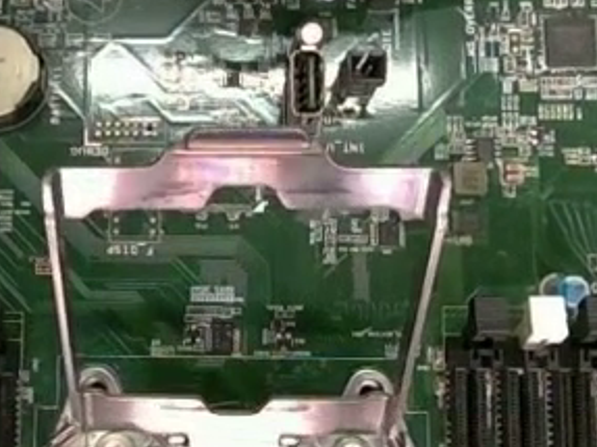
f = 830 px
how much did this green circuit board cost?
the photo doesn't show what it cost, so i can't tell.

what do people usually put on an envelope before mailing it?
a stamp and an address

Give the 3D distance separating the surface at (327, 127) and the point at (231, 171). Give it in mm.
Roughly 59 millimetres.

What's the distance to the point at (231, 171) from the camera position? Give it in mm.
It's about 123 millimetres away.

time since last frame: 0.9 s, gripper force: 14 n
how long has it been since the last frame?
it's been 0.9 s since the last frame.

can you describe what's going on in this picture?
it's a close view of a green circuit board covered in small chips, connectors and printed white labels. a shiny metal frame sits over the middle of it, and there are black slots in the lower right. part of a round silvery battery shows at the upper left edge.

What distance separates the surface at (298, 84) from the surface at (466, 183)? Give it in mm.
The distance is about 41 millimetres.

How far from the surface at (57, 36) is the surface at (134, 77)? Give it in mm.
About 20 millimetres, straight-line.

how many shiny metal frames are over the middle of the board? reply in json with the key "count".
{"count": 1}

